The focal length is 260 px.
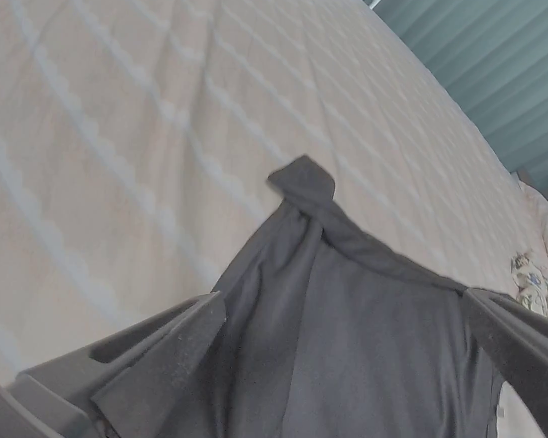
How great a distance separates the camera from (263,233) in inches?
9.79

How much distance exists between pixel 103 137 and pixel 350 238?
0.850 feet

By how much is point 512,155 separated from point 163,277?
74.54 inches

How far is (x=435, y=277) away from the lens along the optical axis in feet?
1.10

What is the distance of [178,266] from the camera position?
8.10 inches

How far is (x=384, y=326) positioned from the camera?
27.1 centimetres

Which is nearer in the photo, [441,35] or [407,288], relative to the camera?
[407,288]

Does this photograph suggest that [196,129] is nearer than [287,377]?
No

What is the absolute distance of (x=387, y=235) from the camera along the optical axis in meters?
0.33

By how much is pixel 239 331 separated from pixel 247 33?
400 mm

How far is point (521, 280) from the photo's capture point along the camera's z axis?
19.44 inches

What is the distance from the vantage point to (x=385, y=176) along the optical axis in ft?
1.25

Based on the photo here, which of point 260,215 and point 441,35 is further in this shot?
point 441,35

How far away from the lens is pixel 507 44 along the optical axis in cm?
77.9

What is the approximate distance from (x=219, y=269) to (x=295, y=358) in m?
0.10

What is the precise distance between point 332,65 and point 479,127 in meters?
1.35

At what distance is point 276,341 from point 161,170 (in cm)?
17.2

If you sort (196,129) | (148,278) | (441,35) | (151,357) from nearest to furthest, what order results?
(151,357) < (148,278) < (196,129) < (441,35)

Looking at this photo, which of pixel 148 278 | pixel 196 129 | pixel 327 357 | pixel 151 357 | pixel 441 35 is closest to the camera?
pixel 151 357

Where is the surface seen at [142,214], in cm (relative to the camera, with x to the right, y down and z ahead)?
(-10.5, -0.1, 20.6)

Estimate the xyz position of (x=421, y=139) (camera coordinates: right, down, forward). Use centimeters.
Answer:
(33.2, -17.6, 51.0)

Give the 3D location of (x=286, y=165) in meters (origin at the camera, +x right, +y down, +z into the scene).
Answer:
(0.012, -0.057, 0.279)

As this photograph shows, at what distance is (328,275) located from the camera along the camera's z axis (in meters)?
0.27
